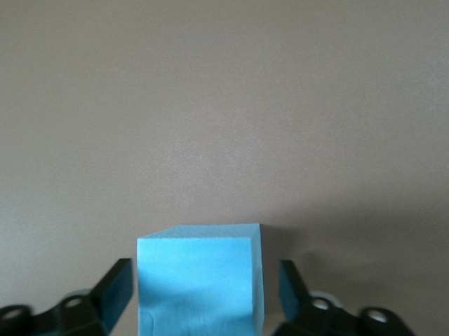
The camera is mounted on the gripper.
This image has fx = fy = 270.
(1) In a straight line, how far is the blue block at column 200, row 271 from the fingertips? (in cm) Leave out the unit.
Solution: 4.0
